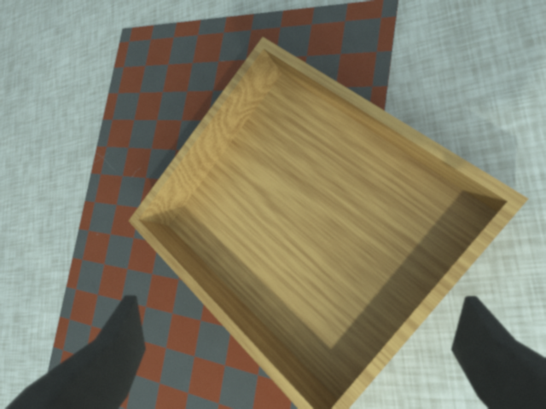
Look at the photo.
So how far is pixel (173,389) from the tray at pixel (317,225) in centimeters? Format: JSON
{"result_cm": 16.3}
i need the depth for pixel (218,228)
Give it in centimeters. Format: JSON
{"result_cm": 29.5}
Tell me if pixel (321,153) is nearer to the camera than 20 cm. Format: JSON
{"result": false}
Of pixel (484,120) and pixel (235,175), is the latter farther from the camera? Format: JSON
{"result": true}
